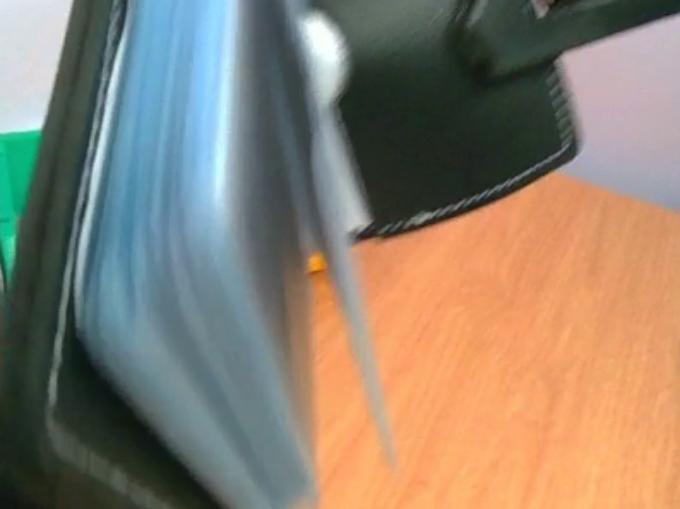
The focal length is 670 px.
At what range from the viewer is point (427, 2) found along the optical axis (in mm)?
135

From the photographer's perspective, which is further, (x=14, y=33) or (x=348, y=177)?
(x=14, y=33)

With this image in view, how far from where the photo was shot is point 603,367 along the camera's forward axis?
1.639 ft

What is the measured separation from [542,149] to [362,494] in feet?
0.984

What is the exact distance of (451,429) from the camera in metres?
0.445

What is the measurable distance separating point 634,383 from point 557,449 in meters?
0.097

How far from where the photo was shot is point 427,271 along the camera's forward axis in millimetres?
575

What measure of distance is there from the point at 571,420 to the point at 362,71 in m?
0.387

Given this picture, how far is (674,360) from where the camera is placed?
510 millimetres

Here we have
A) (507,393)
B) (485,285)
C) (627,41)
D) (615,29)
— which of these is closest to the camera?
(615,29)

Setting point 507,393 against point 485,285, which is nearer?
point 507,393

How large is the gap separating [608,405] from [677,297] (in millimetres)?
163

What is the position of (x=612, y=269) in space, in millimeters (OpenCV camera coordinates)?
(250, 14, 598)

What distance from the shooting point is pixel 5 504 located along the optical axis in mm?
81

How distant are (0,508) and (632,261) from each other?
61.9cm

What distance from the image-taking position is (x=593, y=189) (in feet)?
2.340

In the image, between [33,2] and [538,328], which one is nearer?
[538,328]

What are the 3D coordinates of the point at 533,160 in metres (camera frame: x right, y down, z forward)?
(0.047, -0.023, 0.158)

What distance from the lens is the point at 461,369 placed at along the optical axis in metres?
0.490

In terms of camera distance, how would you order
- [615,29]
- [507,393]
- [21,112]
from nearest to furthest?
[615,29] → [507,393] → [21,112]

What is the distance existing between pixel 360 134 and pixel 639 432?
398 millimetres

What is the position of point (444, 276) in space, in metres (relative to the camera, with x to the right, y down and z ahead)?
(0.090, 0.019, 0.573)

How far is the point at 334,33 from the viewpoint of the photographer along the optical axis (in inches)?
5.12
